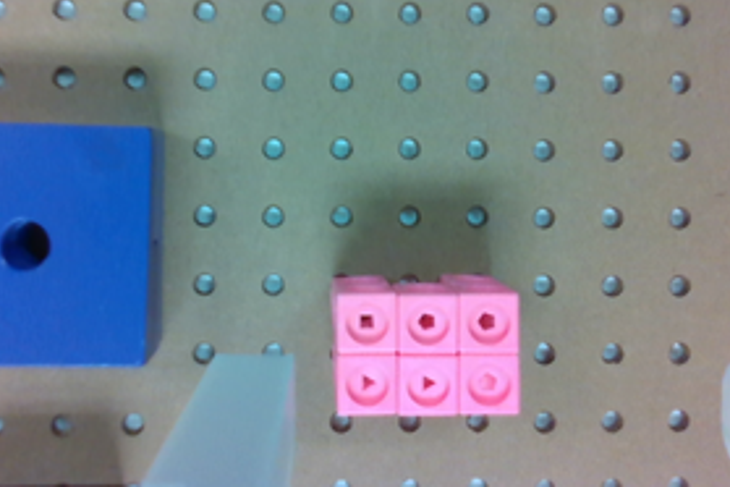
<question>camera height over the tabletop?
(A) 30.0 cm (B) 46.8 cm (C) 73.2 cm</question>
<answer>(A) 30.0 cm</answer>
